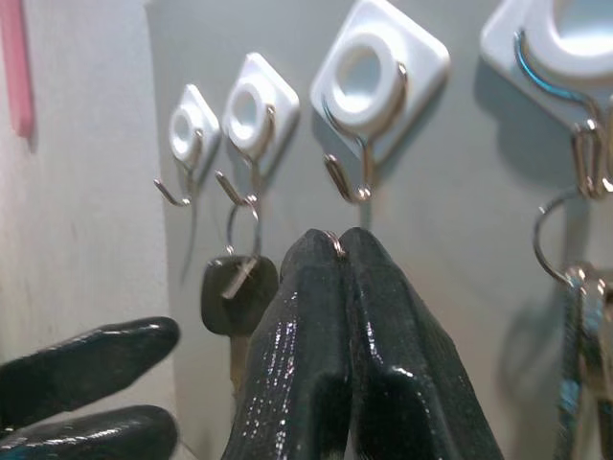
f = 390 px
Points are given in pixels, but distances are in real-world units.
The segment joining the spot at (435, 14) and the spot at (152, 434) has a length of 6 inches.
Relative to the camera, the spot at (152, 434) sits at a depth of 4 inches.
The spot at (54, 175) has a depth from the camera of 19 inches.
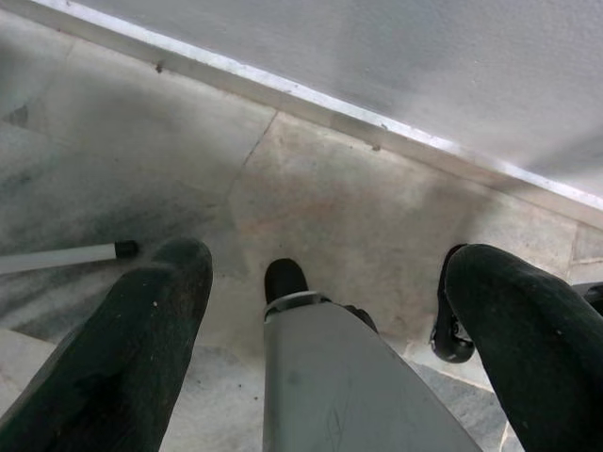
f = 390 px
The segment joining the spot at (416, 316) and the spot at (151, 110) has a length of 21 inches.
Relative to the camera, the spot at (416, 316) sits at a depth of 25 inches.
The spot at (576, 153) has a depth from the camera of 18 inches.
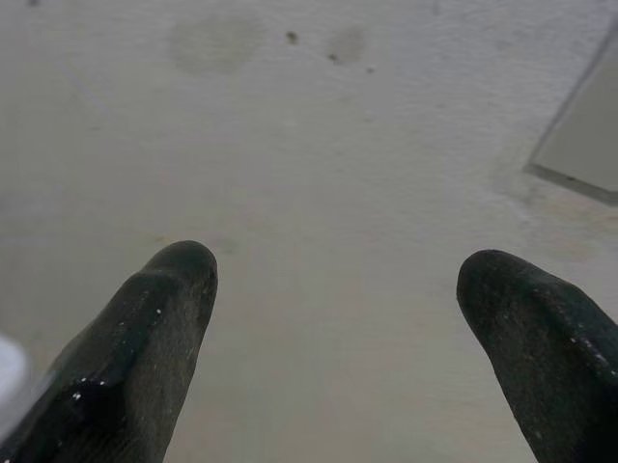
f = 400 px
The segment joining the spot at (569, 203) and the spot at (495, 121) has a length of 3 inches.
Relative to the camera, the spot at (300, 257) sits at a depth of 13 inches.
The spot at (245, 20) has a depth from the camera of 11 inches.
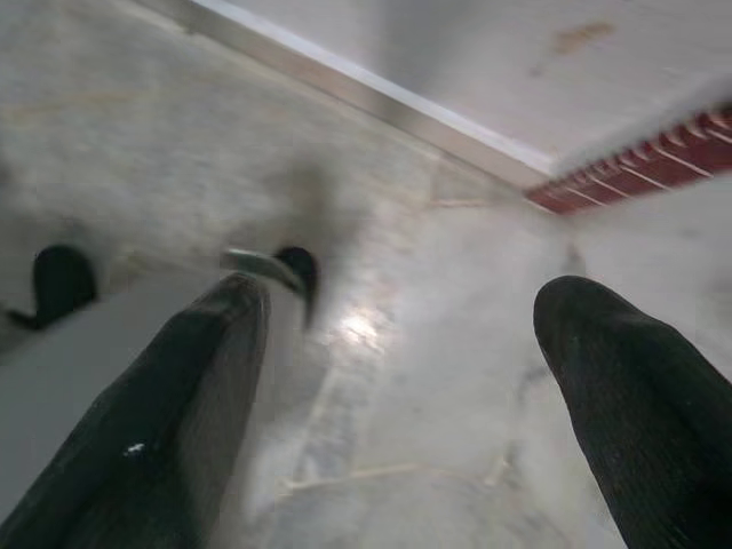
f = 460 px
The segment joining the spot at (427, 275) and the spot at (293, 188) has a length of 8 inches.
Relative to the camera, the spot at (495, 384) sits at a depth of 24 inches.
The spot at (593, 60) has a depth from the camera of 12 inches.
